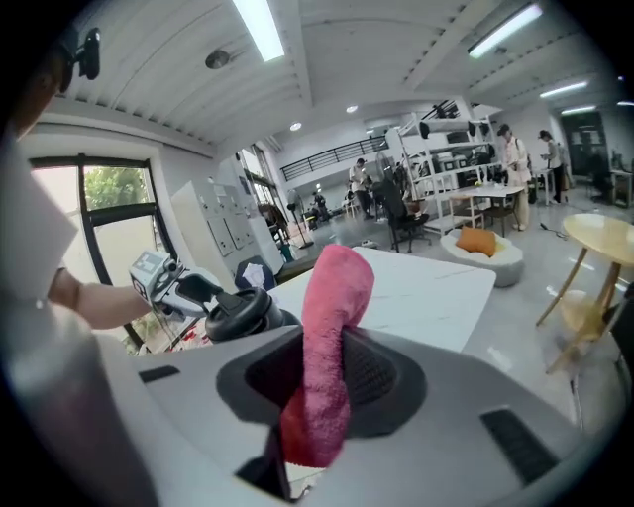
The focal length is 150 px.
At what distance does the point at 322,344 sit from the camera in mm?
84

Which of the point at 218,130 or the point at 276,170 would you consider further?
the point at 276,170

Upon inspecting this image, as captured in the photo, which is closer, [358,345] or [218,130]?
[358,345]

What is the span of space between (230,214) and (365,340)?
7.109 ft

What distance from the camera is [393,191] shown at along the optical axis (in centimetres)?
179.9

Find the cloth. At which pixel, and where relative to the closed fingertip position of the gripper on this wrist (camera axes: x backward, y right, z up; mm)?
(332, 318), offset (16, 13, 10)

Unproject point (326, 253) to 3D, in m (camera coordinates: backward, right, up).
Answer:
(-0.120, 0.003, -0.001)

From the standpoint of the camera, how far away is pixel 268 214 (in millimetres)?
3710

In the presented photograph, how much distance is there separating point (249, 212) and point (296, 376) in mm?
2689

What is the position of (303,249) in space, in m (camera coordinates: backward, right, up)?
(-3.601, -0.462, 0.061)

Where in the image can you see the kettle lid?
(239, 316)

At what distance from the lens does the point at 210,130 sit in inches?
64.86

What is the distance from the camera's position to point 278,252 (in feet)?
9.637

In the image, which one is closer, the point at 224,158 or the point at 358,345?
the point at 358,345

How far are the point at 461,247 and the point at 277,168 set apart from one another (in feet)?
15.016

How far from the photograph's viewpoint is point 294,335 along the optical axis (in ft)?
0.271

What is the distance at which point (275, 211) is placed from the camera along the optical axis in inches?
152.74

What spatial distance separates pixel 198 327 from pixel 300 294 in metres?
1.322

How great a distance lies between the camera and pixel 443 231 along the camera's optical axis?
6.474 ft
